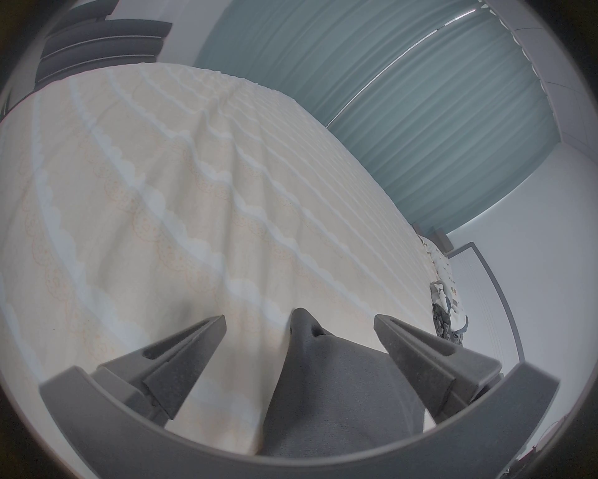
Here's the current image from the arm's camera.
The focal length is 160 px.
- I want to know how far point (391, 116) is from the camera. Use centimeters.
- 100.3 cm
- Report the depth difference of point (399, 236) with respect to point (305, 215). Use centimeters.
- 40.0 cm
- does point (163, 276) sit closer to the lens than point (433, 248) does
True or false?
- true
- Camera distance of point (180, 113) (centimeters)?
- 15.6 cm
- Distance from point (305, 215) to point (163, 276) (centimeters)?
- 18.4 cm
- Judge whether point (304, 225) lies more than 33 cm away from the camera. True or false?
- false
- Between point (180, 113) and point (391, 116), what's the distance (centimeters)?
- 150.8 cm
